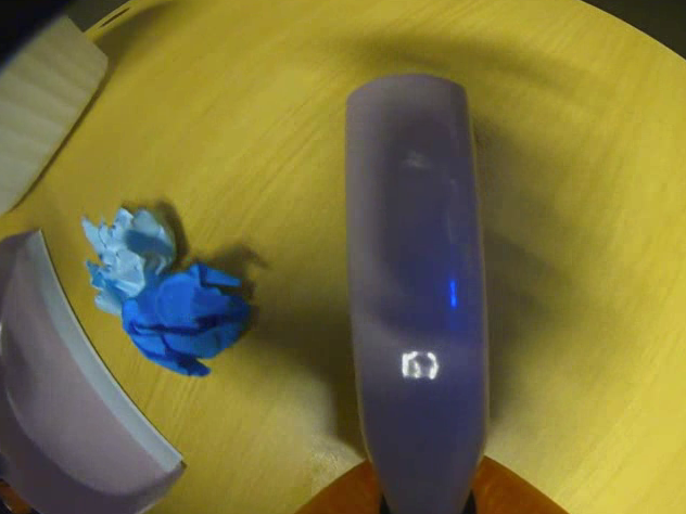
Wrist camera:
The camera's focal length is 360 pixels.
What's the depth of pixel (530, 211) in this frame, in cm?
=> About 13.4 centimetres.
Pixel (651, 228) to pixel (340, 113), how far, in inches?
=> About 6.5 inches.
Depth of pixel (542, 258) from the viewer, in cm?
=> About 13.0 centimetres.
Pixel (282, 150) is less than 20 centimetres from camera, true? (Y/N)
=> Y.
